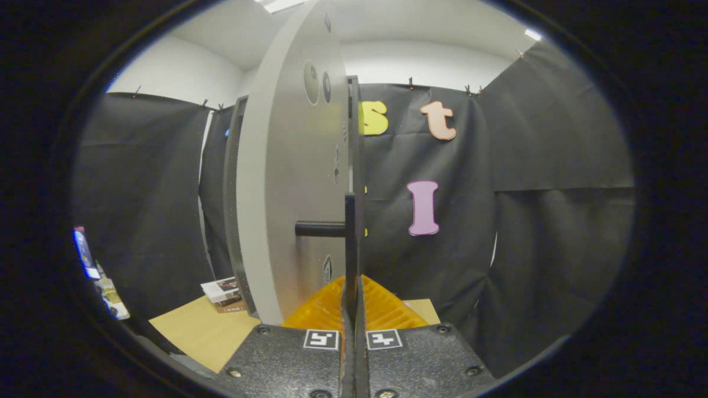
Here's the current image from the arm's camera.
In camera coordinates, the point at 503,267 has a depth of 675 mm.
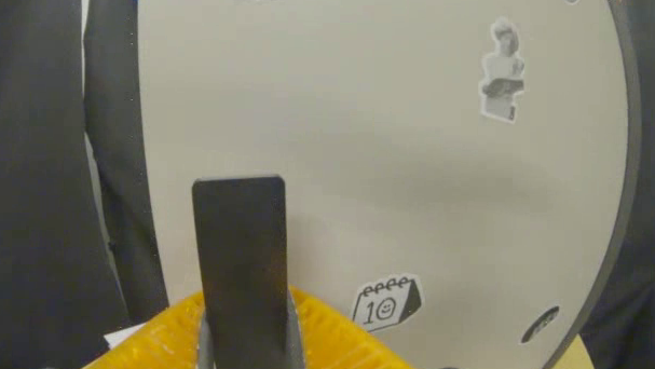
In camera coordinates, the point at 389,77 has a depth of 172 mm.
